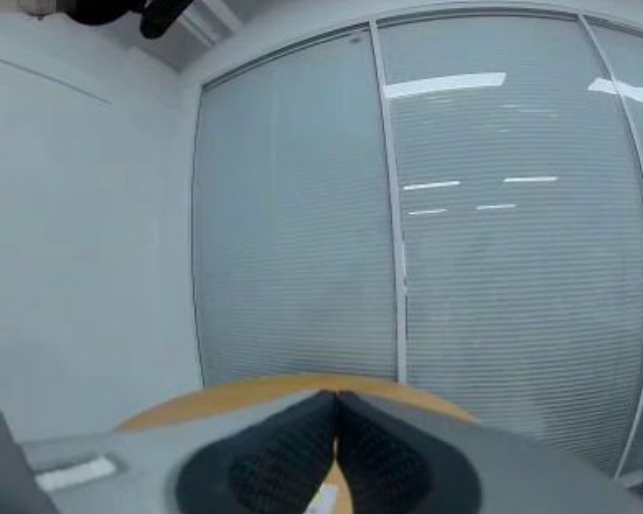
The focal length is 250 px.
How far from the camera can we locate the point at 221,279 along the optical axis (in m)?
1.224

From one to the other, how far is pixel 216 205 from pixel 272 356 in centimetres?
82.5

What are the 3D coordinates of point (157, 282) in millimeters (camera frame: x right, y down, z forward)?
(-975, 141, 1334)

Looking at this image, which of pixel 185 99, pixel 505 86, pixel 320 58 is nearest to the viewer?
pixel 505 86

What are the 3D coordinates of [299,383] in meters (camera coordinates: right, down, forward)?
(-0.088, 0.473, 0.865)

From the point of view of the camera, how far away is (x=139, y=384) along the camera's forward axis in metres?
1.108

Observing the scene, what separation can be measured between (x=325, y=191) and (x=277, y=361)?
0.792 m

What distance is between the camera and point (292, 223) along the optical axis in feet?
3.567

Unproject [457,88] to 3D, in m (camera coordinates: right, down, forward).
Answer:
(0.554, -0.717, 0.845)

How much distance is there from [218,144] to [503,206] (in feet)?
4.654

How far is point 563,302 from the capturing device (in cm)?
66.6

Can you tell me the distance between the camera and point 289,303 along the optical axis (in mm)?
1074

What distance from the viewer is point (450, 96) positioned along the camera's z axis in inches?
33.67

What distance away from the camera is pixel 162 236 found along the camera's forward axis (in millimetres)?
1379

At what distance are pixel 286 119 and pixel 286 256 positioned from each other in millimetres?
672

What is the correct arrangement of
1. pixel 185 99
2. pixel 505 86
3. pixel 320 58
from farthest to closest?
pixel 185 99 > pixel 320 58 > pixel 505 86

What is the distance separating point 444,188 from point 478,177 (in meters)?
0.142

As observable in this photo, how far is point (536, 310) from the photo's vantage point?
70.6cm

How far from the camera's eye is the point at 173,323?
4.297ft

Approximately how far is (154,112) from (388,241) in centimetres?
168.4

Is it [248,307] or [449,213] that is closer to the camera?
[449,213]

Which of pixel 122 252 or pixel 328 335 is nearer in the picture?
pixel 328 335

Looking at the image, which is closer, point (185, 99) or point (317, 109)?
point (317, 109)
